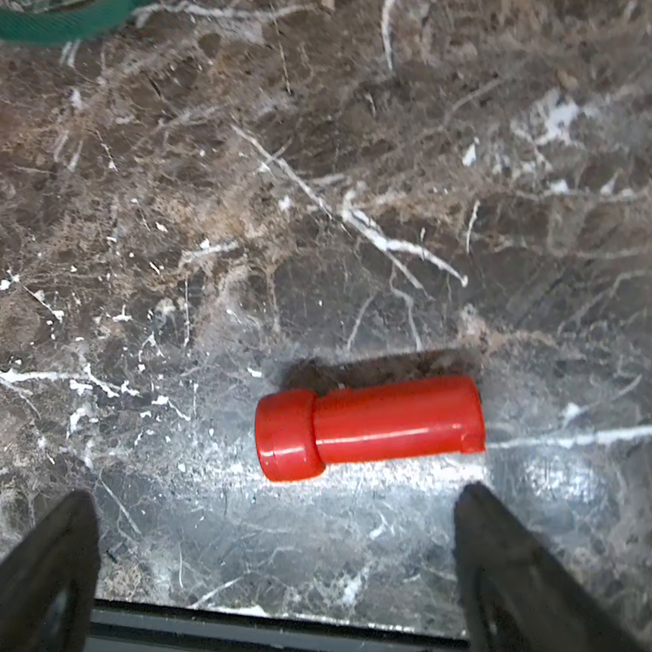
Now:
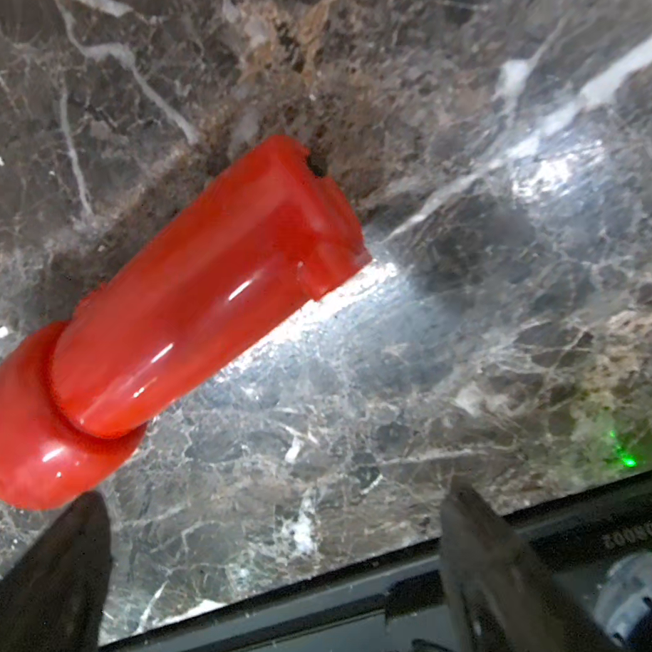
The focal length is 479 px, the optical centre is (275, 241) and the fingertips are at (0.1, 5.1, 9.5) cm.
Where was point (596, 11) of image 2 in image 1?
[613, 406]
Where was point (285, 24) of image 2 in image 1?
[485, 333]
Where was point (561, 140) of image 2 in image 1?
[582, 448]
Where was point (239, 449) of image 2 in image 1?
[346, 513]
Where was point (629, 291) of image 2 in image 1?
[590, 538]
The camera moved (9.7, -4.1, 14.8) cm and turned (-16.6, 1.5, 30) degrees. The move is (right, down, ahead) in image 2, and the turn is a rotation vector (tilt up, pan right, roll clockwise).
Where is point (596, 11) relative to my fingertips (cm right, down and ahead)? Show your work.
Same point in image 1: (613, 406)
Lens distortion: small, but non-square pixels can throw off triangulation
Depth ≈ 10.4 cm
Right of the camera ≈ 7.0 cm
Down from the camera ≈ -4.7 cm
From the fingertips = (right, down, depth) - fingertips = (7.0, -4.7, 10.4) - (0.1, 5.1, 9.5) = (6.9, -9.8, 0.9) cm
Would the fingertips close on that exact spot? no
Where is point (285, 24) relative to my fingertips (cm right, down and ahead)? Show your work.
Same point in image 1: (485, 333)
Lens distortion: small
Without the rotation = (485, 333) rotated by (16.6, -1.5, -30) degrees = (457, 84)
Parallax in x = 457 - 285 = 172 px
Pixels from centre = 457 - 275 = 182 px
Depth = (focal length × move right - pixels from centre × move ahead) / parallax = (479 × 9.7 - 182 × 14.8) / 172 = (4646.3 - 2693.6) / 172 = 1952.7 / 172 = 11.4 cm
Right of the camera ≈ 0.2 cm
Down from the camera ≈ -4.8 cm
From the fingertips = (right, down, depth) - fingertips = (0.2, -4.8, 11.4) - (0.1, 5.1, 9.5) = (0.1, -9.9, 1.9) cm
Would the fingertips close on that exact spot? no
